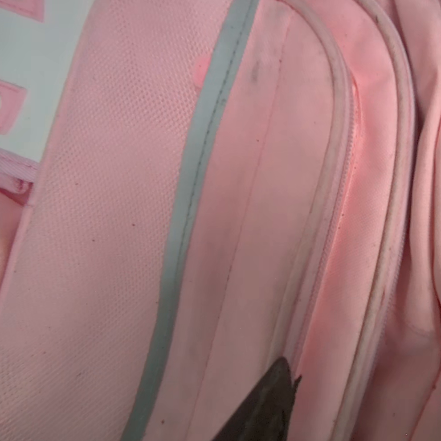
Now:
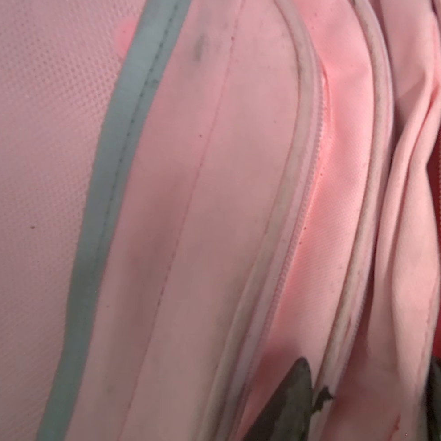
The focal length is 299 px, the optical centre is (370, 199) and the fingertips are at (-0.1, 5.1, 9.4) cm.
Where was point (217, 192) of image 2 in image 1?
[271, 184]
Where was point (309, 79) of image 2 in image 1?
[341, 85]
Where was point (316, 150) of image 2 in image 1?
[349, 144]
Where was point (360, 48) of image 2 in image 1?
[383, 57]
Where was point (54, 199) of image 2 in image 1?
[148, 202]
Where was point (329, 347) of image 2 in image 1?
[367, 314]
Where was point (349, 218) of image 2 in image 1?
[380, 202]
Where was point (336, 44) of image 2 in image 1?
[364, 58]
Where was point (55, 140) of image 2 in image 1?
[151, 157]
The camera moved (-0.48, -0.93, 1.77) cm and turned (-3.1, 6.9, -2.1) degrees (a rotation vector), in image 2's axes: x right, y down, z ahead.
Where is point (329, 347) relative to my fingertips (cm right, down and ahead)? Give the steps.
Match in image 1: (367, 314)
Lens distortion: small
Corrected for the turn = (367, 314) rotated by (3.1, -6.9, 2.1) degrees = (327, 296)
Shift in y = 296 - 347 = -51 px
Pixels from centre = 296 - 199 = 97 px
Depth = (focal length · move down - pixels from centre · move ahead) / shift = (299 · (-0.93) - 97 · 1.77) / (-51) = (-278.07 - 171.69) / (-51) = -449.76 / (-51) = 8.8 cm
Right of the camera ≈ -1.2 cm
Down from the camera ≈ 4.1 cm
Offset = (right, down, depth) - fingertips = (-1.2, 4.1, 8.8) - (-0.1, 5.1, 9.4) = (-1.1, -1.0, -0.6) cm
If I closed now, would that point be between the fingertips? maybe
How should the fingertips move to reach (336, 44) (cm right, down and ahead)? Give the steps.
Match in image 1: (364, 58)
Lens distortion: small
Corrected for the turn = (364, 58) rotated by (3.1, -6.9, 2.1) degrees = (333, 36)
Shift in y = 36 - 44 = -8 px, too small to triangulate
Depth by eye ≈ 10.2 cm
Right of the camera ≈ -1.1 cm
Down from the camera ≈ -5.0 cm
Offset = (right, down, depth) - fingertips = (-1.1, -5.0, 10.2) - (-0.1, 5.1, 9.4) = (-1.0, -10.1, 0.8) cm
If I closed now, would that point be between the fingertips? no
